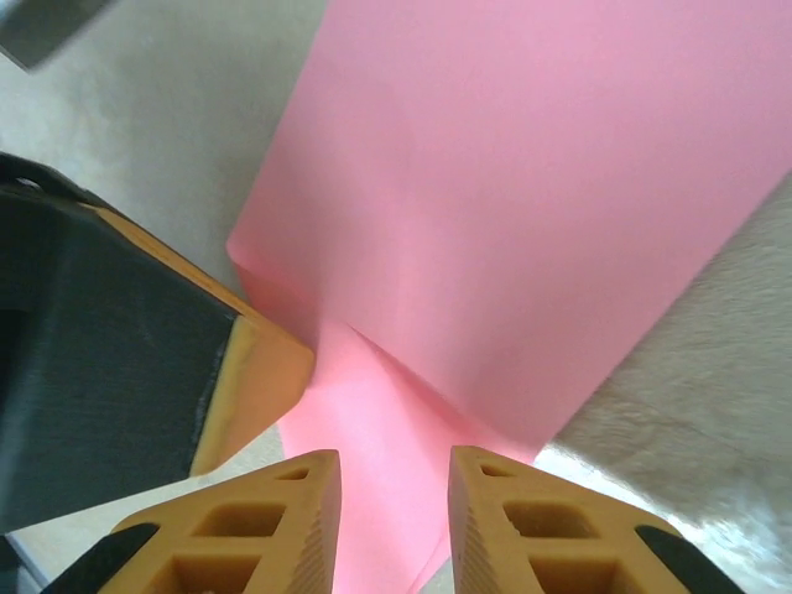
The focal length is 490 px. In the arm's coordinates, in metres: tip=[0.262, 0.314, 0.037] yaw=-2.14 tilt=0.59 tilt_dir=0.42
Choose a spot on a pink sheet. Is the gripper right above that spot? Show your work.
Pink sheet: pixel (499, 182)
Spot straight below the gripper: (451, 421)
Gap right in the picture ~ 0.011 m
Gap up in the picture ~ 0.056 m
Picture right, in the arm's axes = (cos(yaw), sin(yaw)) = (cos(-2.14), sin(-2.14)) = (-0.539, -0.842)
Picture up, in the arm's axes = (-sin(yaw), cos(yaw)) = (0.842, -0.539)
Move = gap right * picture right + gap up * picture up = 0.011 * (-0.539, -0.842) + 0.056 * (0.842, -0.539) = (0.041, -0.039) m
New position = tip + move = (0.262, 0.314) + (0.041, -0.039) = (0.303, 0.275) m
Distance to move = sqrt(0.041**2 + (-0.039)**2) = 0.057 m
Lined up (within 0.02 m)? 0.057 >= 0.02, so no
